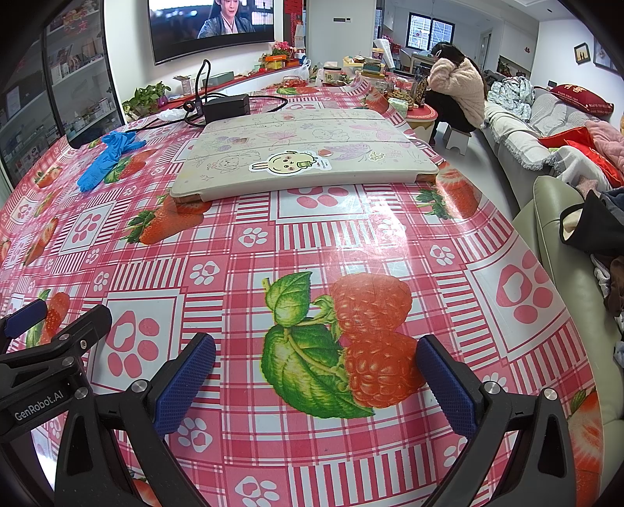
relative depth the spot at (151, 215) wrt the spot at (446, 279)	3.7cm
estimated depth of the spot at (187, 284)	13.2cm
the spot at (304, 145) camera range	21.2cm
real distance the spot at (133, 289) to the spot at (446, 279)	20.4cm
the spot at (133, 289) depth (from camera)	12.7cm
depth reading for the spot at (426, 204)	18.0cm
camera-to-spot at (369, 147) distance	21.3cm
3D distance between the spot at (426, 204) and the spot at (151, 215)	23.5cm
